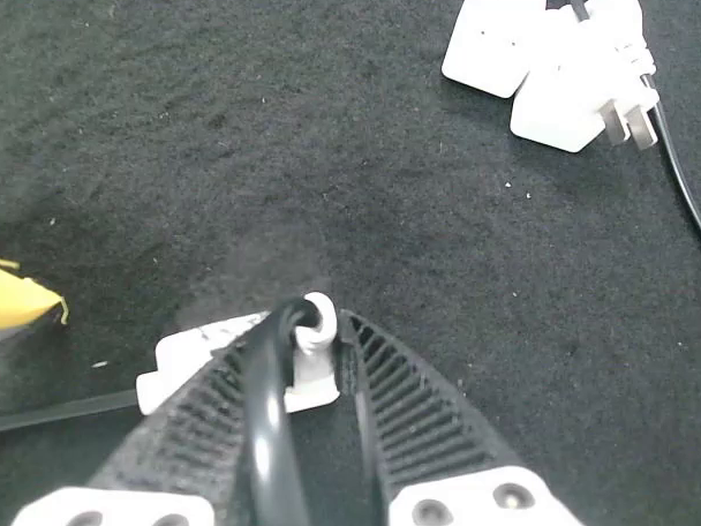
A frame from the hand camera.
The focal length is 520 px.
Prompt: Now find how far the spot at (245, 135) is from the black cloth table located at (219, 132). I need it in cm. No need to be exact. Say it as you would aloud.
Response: one centimetre

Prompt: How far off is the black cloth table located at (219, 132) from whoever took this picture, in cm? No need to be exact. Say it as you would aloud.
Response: nineteen centimetres

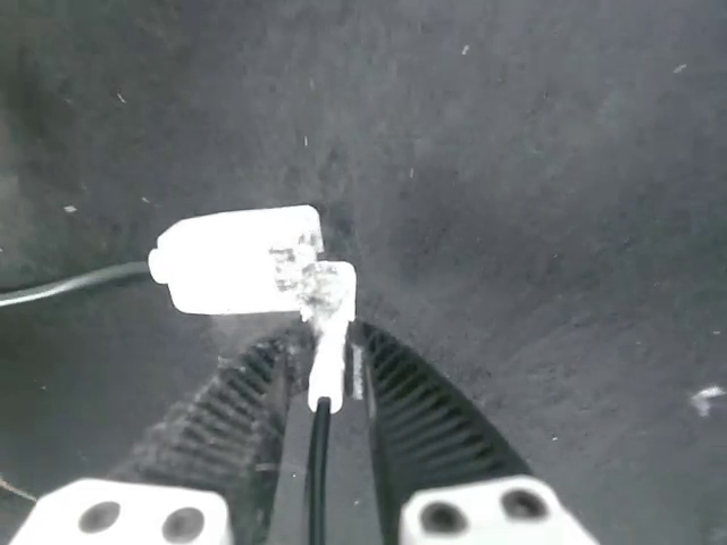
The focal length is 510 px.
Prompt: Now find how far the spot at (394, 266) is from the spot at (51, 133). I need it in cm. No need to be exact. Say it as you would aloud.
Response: twelve centimetres

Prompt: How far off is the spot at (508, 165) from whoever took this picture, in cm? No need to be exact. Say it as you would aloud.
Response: sixteen centimetres

